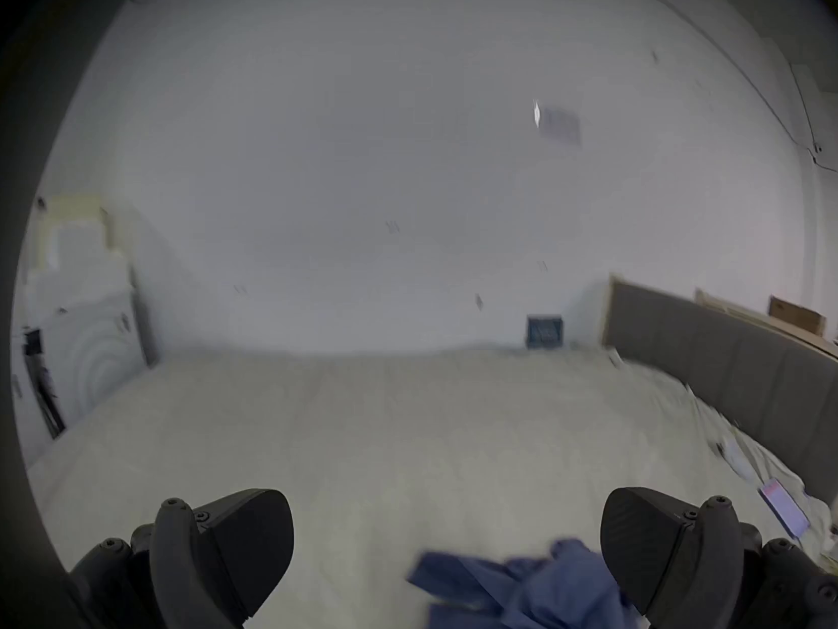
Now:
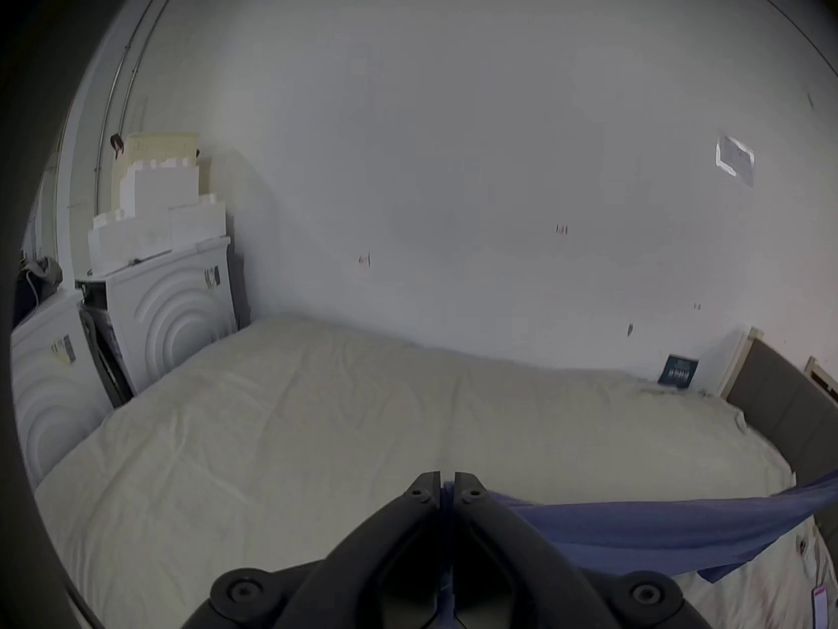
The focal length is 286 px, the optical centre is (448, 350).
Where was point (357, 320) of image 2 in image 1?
[243, 344]
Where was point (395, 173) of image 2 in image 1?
[256, 210]
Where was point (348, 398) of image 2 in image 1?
[227, 396]
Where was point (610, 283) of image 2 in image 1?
[448, 266]
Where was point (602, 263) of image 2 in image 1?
[436, 250]
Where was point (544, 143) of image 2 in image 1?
[371, 161]
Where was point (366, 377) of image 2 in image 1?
[244, 380]
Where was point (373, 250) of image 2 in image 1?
[246, 279]
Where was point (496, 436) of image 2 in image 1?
[343, 402]
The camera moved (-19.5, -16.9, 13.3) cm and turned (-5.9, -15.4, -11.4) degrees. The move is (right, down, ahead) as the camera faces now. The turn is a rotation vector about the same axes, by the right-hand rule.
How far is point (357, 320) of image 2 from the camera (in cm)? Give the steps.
In image 1: (243, 344)
Lens distortion: too large to triangulate
Estimated depth ≈ 106.2 cm
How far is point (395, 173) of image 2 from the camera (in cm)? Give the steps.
In image 1: (256, 210)
Lens distortion: too large to triangulate
Estimated depth ≈ 80.7 cm
